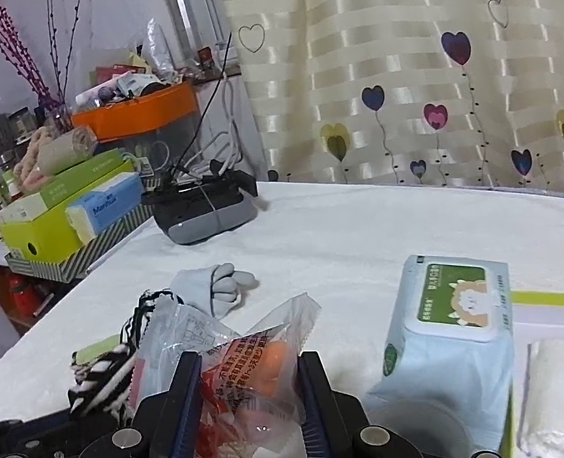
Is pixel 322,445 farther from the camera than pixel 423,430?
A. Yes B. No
B
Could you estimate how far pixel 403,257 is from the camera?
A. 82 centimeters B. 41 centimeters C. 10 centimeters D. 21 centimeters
B
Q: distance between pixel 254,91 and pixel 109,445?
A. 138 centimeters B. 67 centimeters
B
